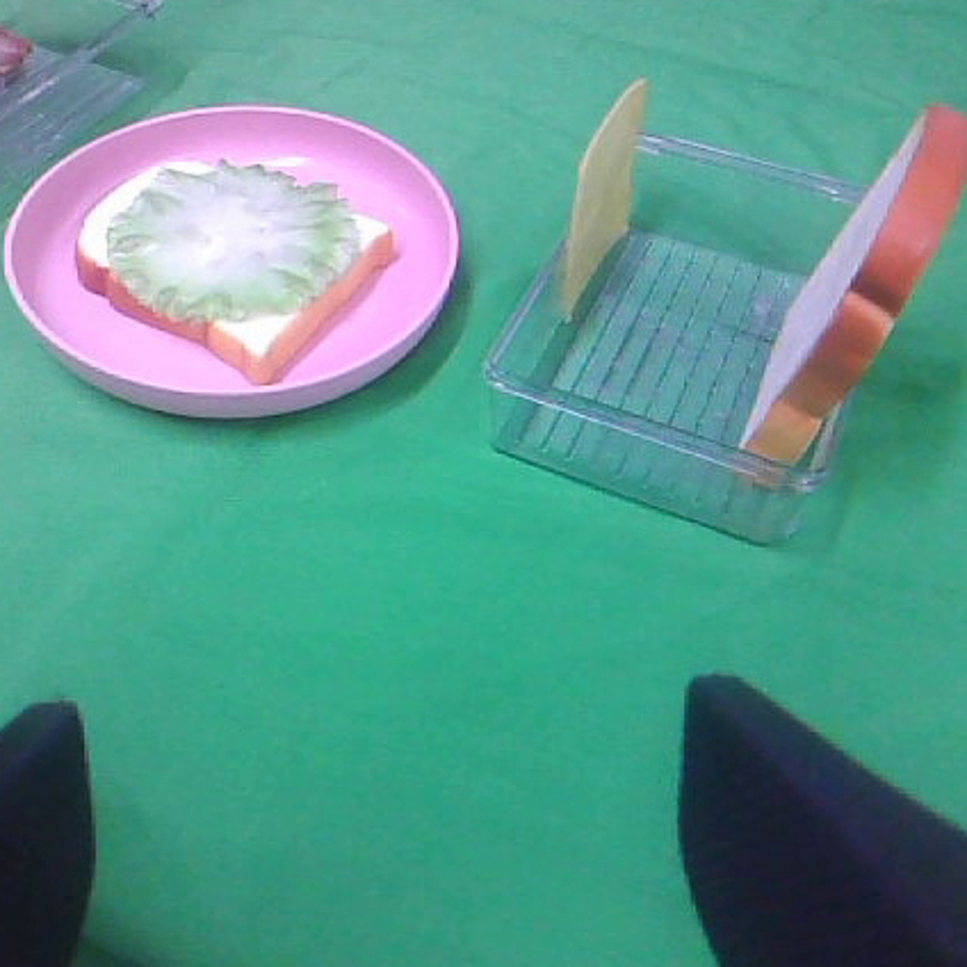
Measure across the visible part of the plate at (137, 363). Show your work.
Physical size ≈ 20.1 cm
Edges: (5, 261), (454, 261)
Apparent size = 454 - 5 = 449 px
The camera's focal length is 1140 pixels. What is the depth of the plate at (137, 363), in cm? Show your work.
Depth = focal length * physical size / apparent size = 1140 * 20.1 / 449 = 51.0 cm
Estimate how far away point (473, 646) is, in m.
0.410
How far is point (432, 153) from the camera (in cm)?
61.4
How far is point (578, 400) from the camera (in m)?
0.438
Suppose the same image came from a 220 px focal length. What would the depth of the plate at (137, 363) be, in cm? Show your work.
Depth = focal length * physical size / apparent size = 220 * 20.1 / 449 = 9.8 cm
